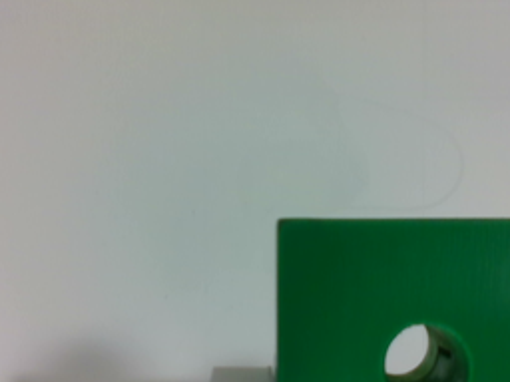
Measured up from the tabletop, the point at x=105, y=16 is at 0cm.
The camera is 37cm above the tabletop.
